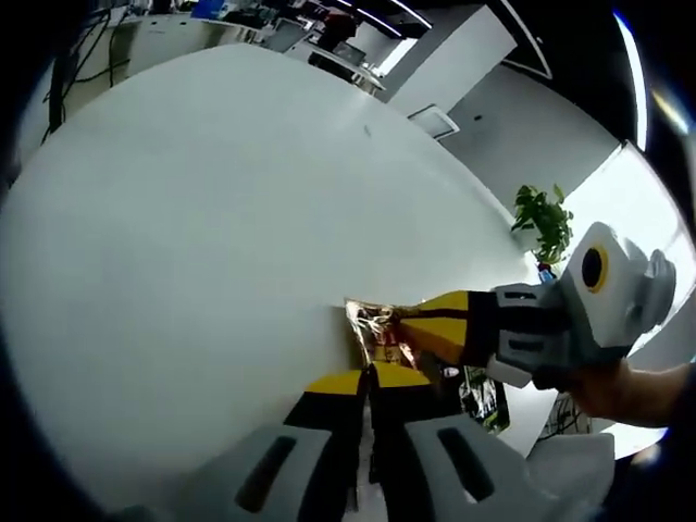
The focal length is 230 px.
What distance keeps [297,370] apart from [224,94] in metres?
0.33

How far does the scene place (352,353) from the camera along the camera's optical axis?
0.13m

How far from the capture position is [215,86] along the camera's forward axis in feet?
0.69

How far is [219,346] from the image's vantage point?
91 millimetres

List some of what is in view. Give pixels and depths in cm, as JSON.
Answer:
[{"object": "potted plant", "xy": [544, 218], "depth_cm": 69.6}, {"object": "white table", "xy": [196, 218], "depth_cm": 11.7}]

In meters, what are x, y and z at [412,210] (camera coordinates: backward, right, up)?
(-0.291, 0.079, 0.066)

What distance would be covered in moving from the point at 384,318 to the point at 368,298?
0.068 ft

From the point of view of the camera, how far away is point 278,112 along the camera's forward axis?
25.0cm

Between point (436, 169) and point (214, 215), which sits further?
point (436, 169)

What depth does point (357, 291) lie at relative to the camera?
0.16 m

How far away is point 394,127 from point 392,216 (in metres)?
0.46

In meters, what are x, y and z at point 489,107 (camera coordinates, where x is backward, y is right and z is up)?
(-2.319, 1.990, 2.228)

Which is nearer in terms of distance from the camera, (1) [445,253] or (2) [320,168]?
(2) [320,168]

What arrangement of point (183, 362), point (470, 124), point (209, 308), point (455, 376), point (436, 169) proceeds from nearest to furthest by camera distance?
point (183, 362)
point (209, 308)
point (455, 376)
point (436, 169)
point (470, 124)

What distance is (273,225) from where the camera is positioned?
15.0 centimetres

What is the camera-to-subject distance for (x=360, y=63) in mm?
2467

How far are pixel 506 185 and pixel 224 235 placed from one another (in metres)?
2.98

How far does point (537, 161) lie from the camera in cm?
183.8
